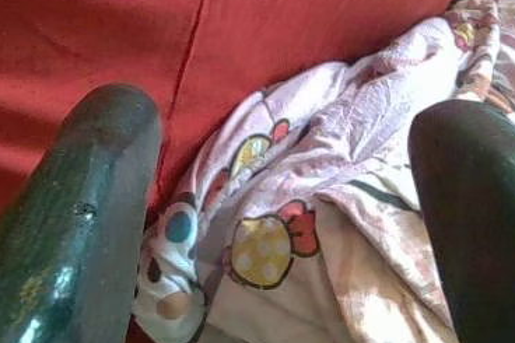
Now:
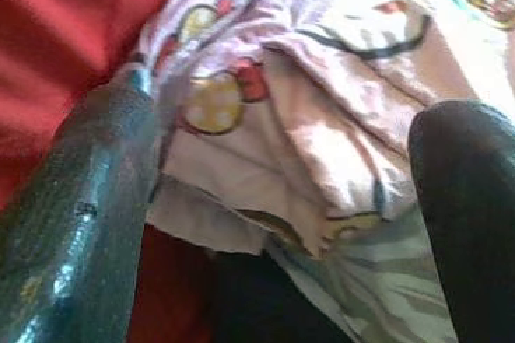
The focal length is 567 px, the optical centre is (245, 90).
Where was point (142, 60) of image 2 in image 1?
[191, 201]
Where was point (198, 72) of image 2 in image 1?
[248, 210]
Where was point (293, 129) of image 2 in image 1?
[343, 295]
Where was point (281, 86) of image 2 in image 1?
[333, 242]
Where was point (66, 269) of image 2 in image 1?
on the gripper
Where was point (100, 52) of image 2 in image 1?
[149, 192]
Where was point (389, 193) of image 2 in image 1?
out of view
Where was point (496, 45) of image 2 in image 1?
out of view
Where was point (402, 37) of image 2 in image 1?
hidden
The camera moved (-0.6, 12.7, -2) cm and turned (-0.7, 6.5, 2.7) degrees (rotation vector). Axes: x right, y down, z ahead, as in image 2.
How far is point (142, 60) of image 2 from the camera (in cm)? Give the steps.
Match in image 1: (191, 201)
Lens distortion: small
Corrected for the turn = (191, 201) rotated by (0.7, -6.5, -2.7) degrees = (131, 200)
Disparity in y = 200 − 60 = 140 px
Pixels from centre = 200 − 90 = 110 px
Depth = (focal length × move down − pixels from centre × move ahead) ÷ disparity = (567 × 12.7 − 110 × (-2)) ÷ 140 = (7200.9 − (-220)) ÷ 140 = 7420.9 ÷ 140 = 53.0 cm
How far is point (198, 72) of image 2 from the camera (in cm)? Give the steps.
Match in image 1: (248, 210)
Lens distortion: small
Corrected for the turn = (248, 210) rotated by (0.7, -6.5, -2.7) degrees = (189, 205)
Disparity in y = 205 − 72 = 133 px
Pixels from centre = 205 − 90 = 115 px
Depth = (focal length × move down − pixels from centre × move ahead) ÷ disparity = (567 × 12.7 − 115 × (-2)) ÷ 133 = (7200.9 − (-230)) ÷ 133 = 7430.9 ÷ 133 = 55.9 cm
